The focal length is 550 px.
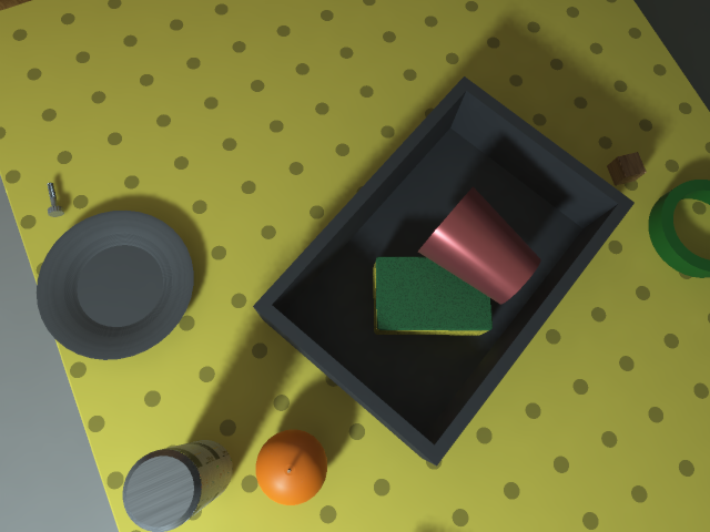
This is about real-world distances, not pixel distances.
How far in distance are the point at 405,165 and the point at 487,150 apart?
107mm

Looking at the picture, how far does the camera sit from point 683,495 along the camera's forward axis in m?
0.512

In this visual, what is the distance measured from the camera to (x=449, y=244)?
18.20 inches

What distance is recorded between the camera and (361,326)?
0.537 m

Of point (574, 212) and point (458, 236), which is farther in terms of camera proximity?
point (574, 212)

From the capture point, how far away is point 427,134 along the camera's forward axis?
0.518 meters

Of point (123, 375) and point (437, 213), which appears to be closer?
point (123, 375)

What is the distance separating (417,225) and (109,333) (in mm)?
320

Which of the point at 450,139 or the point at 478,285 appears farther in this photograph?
the point at 450,139

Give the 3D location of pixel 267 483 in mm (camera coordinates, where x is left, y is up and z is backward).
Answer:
(72, -180, -452)

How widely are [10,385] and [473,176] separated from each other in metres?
1.056

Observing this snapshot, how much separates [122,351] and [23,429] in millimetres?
793

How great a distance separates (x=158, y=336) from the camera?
513 mm

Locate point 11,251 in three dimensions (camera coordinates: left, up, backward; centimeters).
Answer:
(75.4, 3.3, -120.0)

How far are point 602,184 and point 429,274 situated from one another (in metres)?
0.181

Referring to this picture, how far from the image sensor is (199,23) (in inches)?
24.40

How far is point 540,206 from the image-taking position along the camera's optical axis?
0.578 metres

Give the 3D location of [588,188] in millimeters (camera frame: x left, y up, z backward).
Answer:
(-221, 73, -517)

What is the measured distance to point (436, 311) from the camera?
1.658 feet

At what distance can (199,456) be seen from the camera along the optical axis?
0.406 meters

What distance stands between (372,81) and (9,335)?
0.990m
